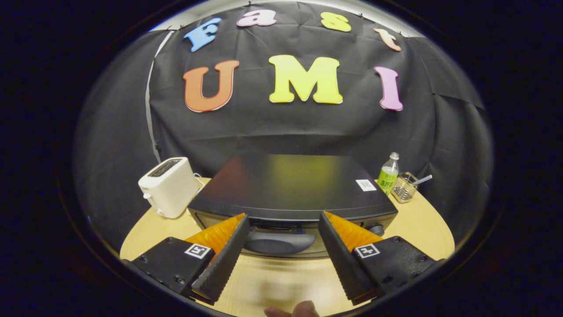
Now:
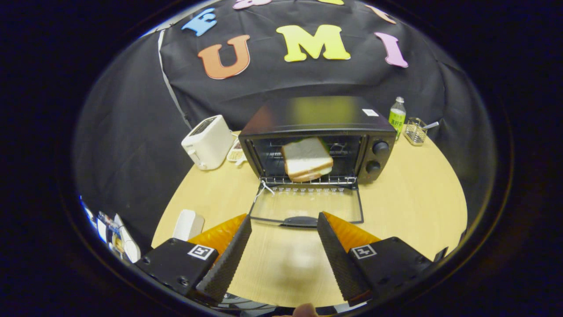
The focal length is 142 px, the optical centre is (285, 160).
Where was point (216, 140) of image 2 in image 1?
[176, 188]
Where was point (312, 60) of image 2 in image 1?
[299, 103]
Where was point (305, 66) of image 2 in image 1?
[291, 110]
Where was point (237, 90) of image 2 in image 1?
[211, 129]
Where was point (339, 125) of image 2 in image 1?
hidden
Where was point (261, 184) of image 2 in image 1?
hidden
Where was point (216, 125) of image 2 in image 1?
[178, 170]
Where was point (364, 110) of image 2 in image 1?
[358, 181]
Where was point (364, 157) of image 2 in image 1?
hidden
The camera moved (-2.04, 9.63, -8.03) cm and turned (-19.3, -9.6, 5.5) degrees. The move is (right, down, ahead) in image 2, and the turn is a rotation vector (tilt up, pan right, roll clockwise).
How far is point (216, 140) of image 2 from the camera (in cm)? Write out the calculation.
Match in image 1: (176, 188)
Lens distortion: too large to triangulate
Depth ≈ 50.7 cm
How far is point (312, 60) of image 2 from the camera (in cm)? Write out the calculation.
Match in image 1: (299, 103)
Lens distortion: too large to triangulate
Depth ≈ 51.3 cm
